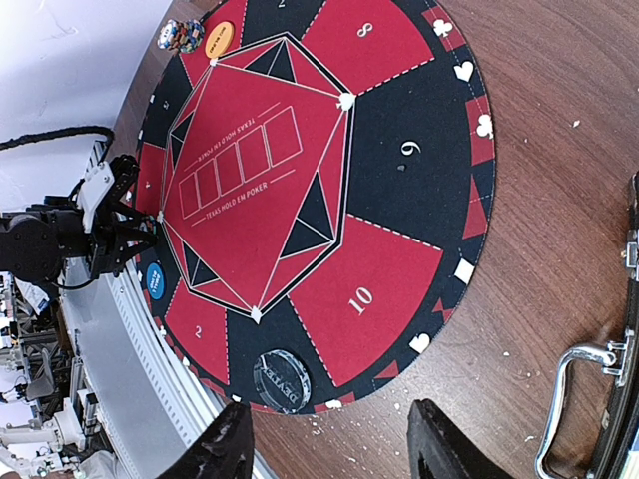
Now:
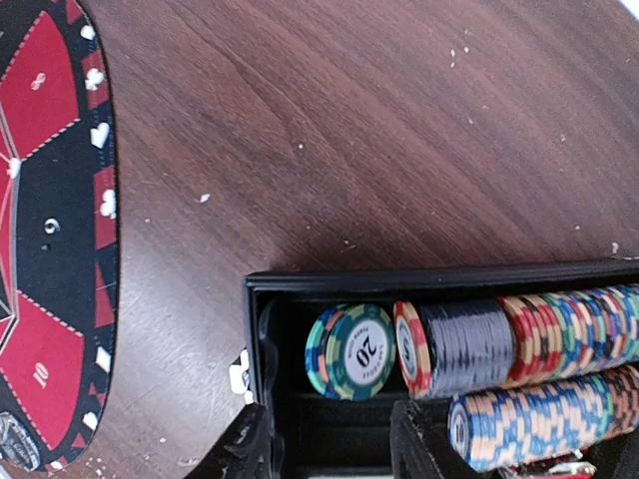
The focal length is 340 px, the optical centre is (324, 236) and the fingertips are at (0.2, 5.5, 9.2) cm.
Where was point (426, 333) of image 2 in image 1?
out of view
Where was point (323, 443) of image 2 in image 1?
out of view
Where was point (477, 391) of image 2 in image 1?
out of view
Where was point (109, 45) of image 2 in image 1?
[448, 3]
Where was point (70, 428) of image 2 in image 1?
[383, 356]
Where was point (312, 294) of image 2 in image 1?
out of view
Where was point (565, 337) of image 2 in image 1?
out of view
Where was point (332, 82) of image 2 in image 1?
out of view
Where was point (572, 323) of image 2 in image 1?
out of view
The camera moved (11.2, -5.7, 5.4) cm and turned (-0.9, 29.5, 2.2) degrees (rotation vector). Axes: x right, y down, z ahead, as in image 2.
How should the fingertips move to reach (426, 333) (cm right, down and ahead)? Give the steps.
Same point in image 1: out of view, so can't triangulate
Depth ≈ 11.9 cm
Right of the camera ≈ 3.8 cm
Down from the camera ≈ 3.6 cm
From the fingertips = (right, down, depth) − fingertips = (3.8, 3.6, 11.9) − (0.2, 5.5, 9.2) = (3.6, -1.9, 2.7) cm
If I closed now, would that point be between the fingertips? no
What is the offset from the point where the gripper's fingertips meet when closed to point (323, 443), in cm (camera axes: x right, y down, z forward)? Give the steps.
Same point in image 1: out of view, so can't triangulate
Depth ≈ 14.6 cm
Right of the camera ≈ 0.0 cm
Down from the camera ≈ 10.2 cm
From the fingertips = (right, down, depth) − fingertips = (0.0, 10.2, 14.6) − (0.2, 5.5, 9.2) = (-0.2, 4.7, 5.4) cm
If I closed now, would that point be between the fingertips? no
